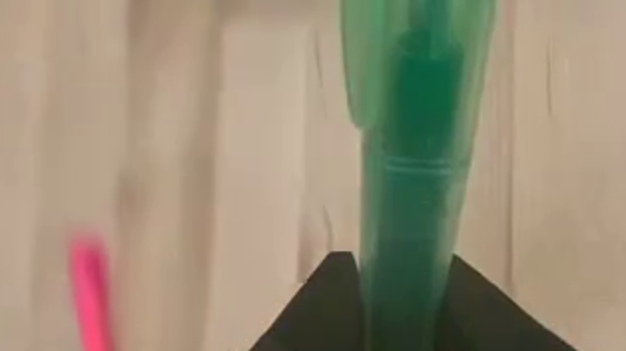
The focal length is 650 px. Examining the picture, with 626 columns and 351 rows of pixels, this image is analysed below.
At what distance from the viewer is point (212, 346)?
0.985 feet

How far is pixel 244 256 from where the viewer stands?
30.0 cm

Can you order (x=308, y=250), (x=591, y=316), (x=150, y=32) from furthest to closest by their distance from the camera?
(x=150, y=32) → (x=308, y=250) → (x=591, y=316)

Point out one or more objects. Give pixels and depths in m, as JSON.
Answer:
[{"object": "green marker", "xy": [421, 104], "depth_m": 0.067}]

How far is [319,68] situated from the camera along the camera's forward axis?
29.7cm

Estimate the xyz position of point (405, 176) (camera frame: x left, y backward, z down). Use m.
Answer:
(-0.010, -0.071, 0.000)

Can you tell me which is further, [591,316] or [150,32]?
[150,32]

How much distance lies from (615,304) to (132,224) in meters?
0.219

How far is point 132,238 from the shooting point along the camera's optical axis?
0.313 m

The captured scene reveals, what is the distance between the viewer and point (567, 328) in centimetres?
26.6

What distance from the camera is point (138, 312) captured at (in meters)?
0.310

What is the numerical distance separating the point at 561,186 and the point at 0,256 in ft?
0.895

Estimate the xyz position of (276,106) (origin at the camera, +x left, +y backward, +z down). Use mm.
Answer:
(17, -301, -32)

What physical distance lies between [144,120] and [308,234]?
0.099m

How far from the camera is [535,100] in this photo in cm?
27.4

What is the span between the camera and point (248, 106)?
30.4 centimetres

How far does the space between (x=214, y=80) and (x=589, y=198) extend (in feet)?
0.577

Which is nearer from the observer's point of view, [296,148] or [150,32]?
[296,148]
